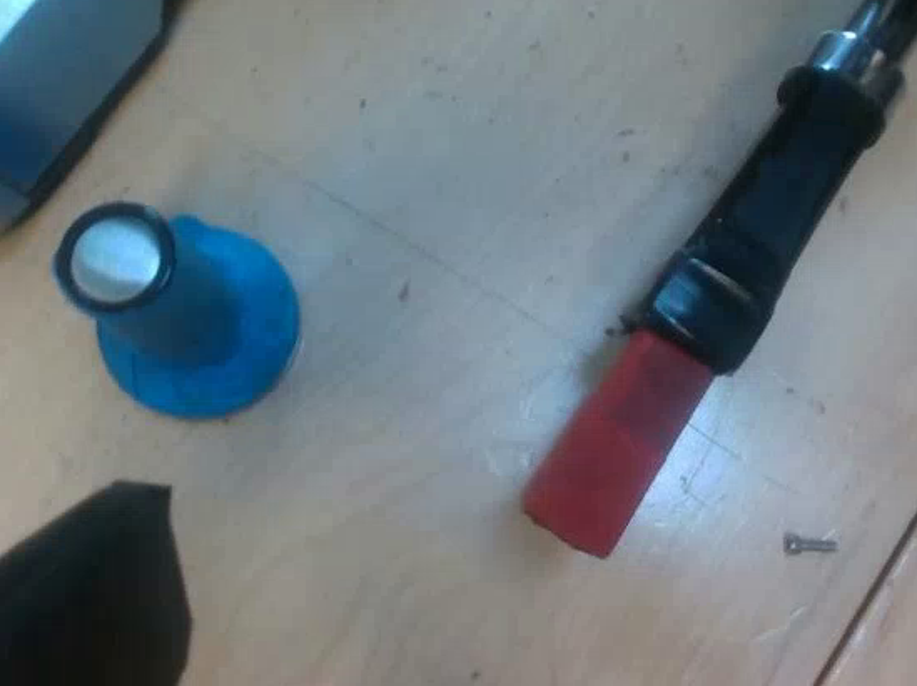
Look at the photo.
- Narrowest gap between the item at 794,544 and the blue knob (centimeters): 13.7
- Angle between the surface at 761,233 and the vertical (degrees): 88
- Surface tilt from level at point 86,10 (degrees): 78
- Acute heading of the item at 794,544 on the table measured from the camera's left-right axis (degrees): 0
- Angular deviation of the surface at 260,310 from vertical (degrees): 47
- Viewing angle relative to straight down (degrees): 10
